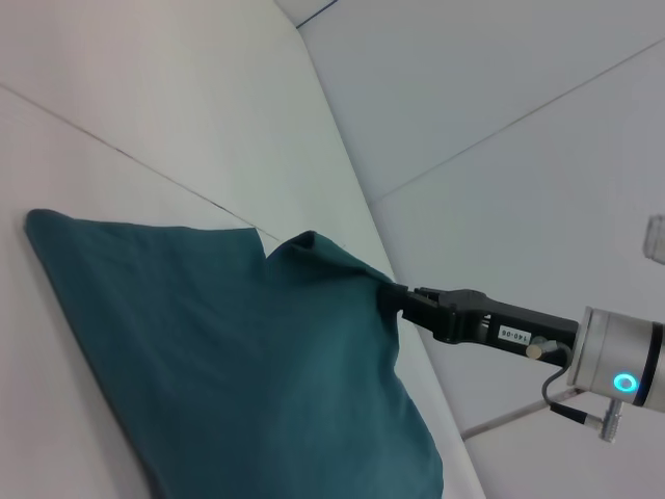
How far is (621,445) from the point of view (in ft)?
2.468

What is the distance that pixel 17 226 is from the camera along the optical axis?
0.318 meters

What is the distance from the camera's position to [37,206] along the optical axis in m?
0.337

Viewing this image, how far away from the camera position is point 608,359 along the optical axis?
1.483 feet

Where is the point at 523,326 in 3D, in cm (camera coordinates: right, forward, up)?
(15.2, 49.1, -5.7)

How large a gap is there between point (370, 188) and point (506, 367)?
0.351m

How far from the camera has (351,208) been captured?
2.973ft

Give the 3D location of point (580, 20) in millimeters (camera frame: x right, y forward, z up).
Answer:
(350, 879, 320)

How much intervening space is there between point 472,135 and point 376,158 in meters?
0.160

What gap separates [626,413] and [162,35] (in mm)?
663

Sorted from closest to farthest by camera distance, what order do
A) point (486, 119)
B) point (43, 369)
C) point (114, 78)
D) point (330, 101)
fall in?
point (43, 369) < point (114, 78) < point (486, 119) < point (330, 101)

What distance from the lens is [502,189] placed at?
887 millimetres

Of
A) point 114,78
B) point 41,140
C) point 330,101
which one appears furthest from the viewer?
point 330,101

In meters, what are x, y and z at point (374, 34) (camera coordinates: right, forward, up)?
(0.083, 1.073, 0.368)

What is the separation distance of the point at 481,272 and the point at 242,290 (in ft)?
1.593

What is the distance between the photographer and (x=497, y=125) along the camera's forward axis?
912 mm

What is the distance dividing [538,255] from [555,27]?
32.6cm

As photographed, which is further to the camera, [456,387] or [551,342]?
[456,387]

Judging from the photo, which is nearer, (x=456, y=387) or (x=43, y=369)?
(x=43, y=369)

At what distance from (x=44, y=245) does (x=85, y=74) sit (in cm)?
17.0

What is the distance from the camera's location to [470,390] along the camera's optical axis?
33.69 inches

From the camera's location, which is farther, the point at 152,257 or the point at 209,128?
the point at 209,128

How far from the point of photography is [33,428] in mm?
269
